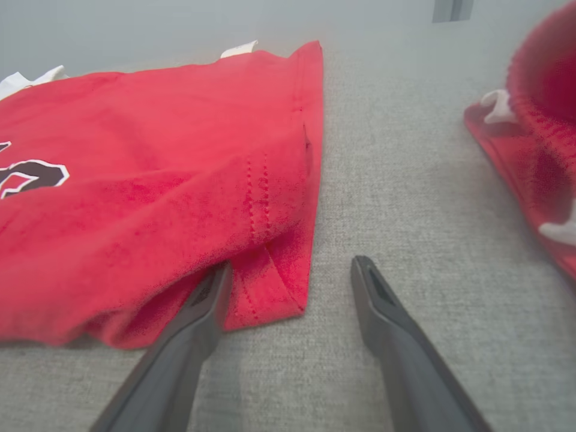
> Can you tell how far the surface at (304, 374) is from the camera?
0.086 metres.
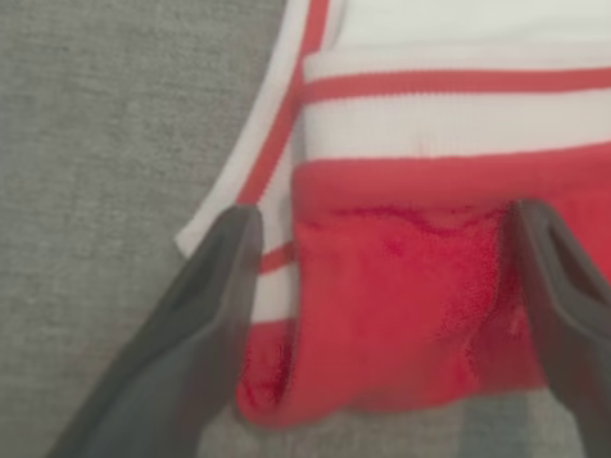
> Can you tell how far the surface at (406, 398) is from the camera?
0.104 metres.
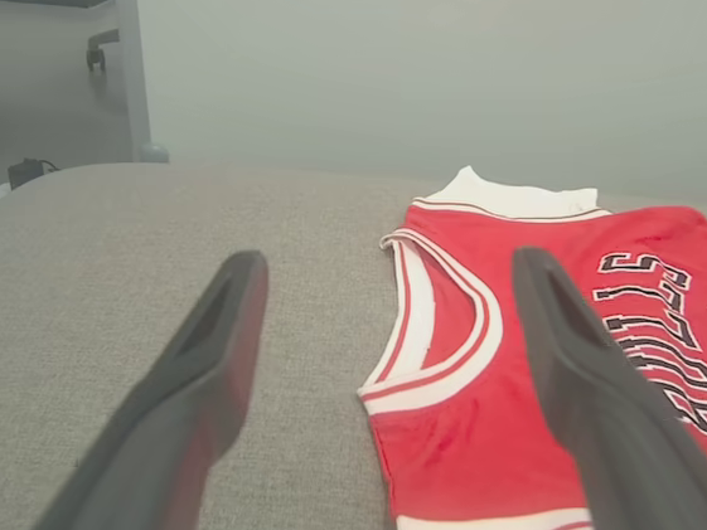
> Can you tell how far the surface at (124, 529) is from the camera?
0.068 metres.
